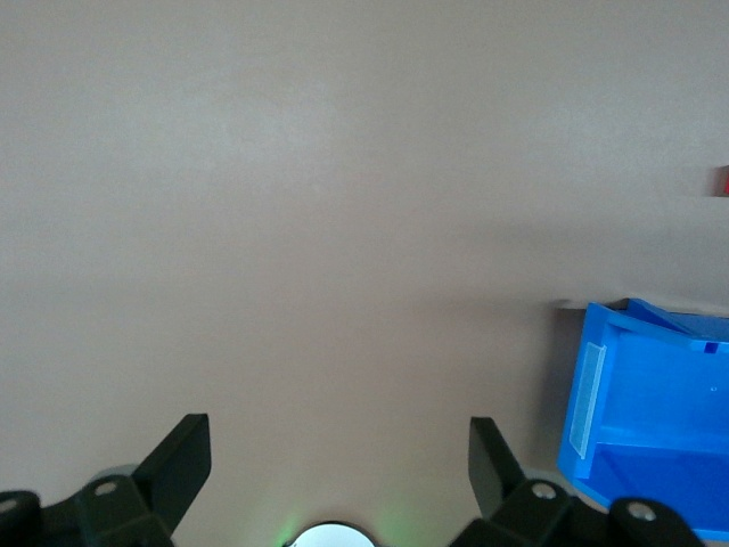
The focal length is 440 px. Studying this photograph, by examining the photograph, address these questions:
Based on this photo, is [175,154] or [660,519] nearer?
[660,519]

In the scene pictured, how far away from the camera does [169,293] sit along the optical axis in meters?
0.604

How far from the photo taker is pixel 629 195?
1.765 ft

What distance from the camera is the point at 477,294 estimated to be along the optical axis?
1.892 feet

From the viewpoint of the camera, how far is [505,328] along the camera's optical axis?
23.01 inches

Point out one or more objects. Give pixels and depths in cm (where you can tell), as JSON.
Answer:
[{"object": "red cube", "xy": [725, 180]}, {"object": "bin", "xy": [649, 410], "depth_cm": 59.1}]

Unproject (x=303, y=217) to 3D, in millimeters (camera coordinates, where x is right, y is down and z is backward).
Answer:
(-83, -79, -569)

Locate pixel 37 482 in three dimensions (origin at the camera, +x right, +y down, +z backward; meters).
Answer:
(-0.520, 0.321, -0.688)

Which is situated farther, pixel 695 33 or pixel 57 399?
pixel 57 399

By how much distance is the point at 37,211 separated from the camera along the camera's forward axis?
59.1 centimetres

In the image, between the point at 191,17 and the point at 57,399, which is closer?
the point at 191,17

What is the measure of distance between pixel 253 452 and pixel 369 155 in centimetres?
45.6

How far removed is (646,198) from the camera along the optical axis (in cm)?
53.8

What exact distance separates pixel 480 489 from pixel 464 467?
54.8 centimetres

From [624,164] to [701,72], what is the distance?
0.411ft

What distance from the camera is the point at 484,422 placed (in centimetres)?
14.5

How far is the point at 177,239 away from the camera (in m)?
0.587

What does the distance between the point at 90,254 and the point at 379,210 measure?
40.0cm
